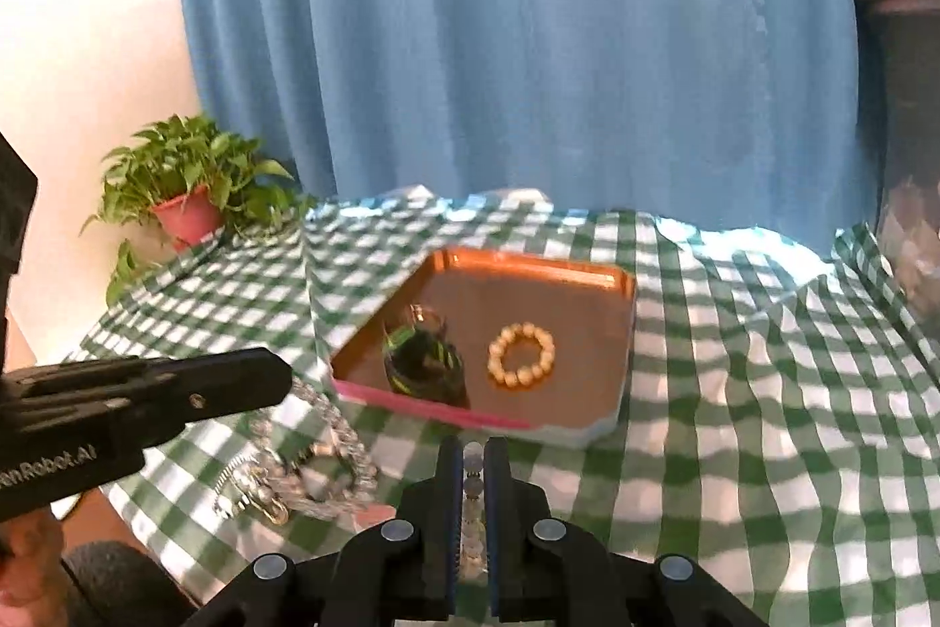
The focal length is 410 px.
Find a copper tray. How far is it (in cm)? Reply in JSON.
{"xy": [484, 291], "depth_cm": 46.4}
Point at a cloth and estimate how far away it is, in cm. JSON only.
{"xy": [797, 442], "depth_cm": 23.9}
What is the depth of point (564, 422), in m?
0.300
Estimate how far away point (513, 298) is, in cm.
44.6
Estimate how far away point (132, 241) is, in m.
0.625
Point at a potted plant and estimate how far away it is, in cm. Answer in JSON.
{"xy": [191, 176], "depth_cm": 51.2}
